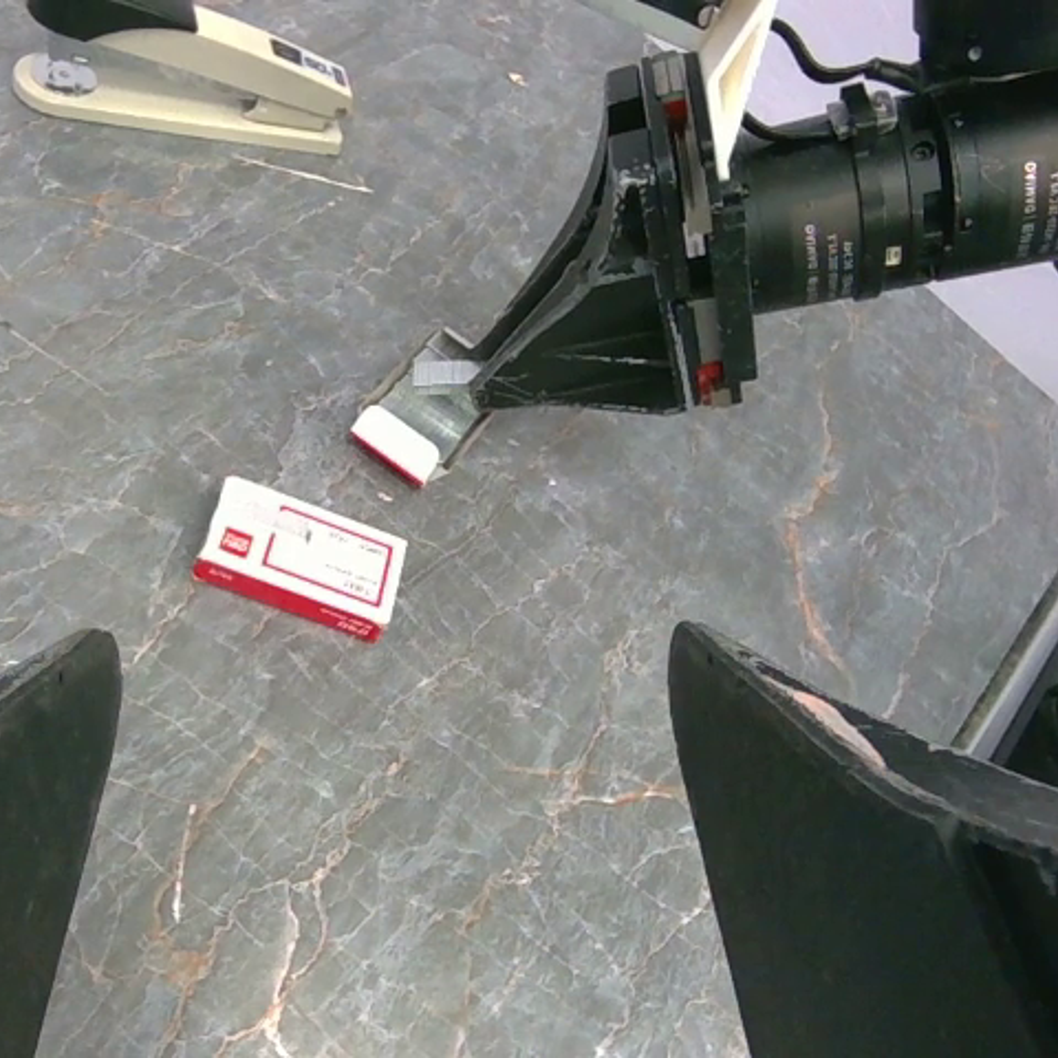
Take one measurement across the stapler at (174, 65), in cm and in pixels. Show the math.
Physical size ≈ 13.8 cm
Endpoints: (50, 48), (351, 91)
Size in the image = √((351 - 50)² + (91 - 48)²) = 304 px
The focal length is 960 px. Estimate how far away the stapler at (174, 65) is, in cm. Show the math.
Depth = focal length × physical size / size in the image = 960 × 13.8 / 304 = 43.6 cm
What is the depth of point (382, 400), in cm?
38.8
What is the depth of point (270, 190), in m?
0.446
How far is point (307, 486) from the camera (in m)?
0.361
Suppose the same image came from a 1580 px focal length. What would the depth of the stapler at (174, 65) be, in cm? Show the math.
Depth = focal length × physical size / size in the image = 1580 × 13.8 / 304 = 71.7 cm
